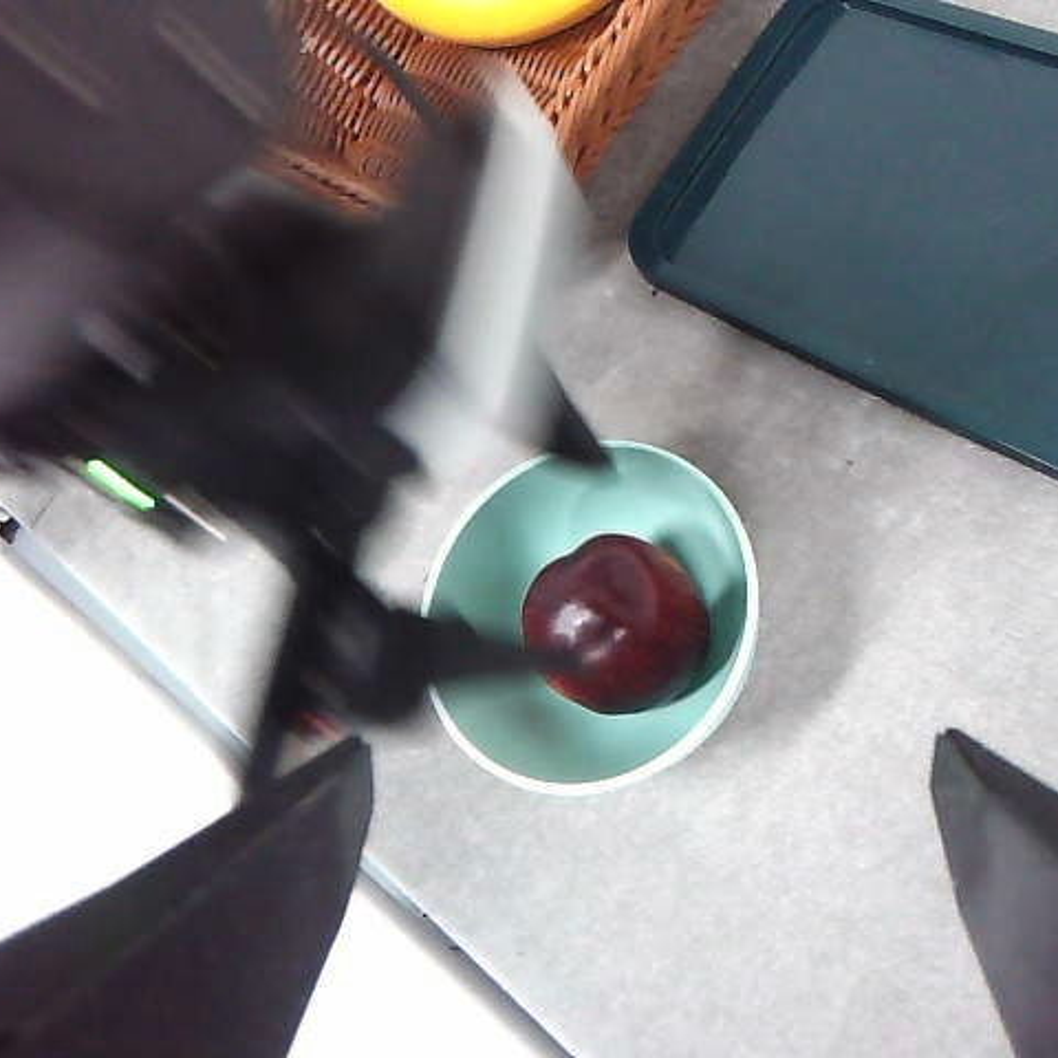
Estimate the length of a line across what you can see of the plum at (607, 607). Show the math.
Real size ~ 5.9 cm
Edges: (574, 551), (662, 701)
Apparent size = sqrt((662 - 574)**2 + (701 - 551)**2) = 174 px
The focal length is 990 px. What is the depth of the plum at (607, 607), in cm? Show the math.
Distance = focal length * real size / apparent size = 990 * 5.9 / 174 = 33.6 cm
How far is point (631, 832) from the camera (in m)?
0.354
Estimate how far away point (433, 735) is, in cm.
39.1
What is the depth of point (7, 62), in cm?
13.2
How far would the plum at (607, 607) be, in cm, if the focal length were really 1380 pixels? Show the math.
Distance = focal length * real size / apparent size = 1380 * 5.9 / 174 = 46.8 cm
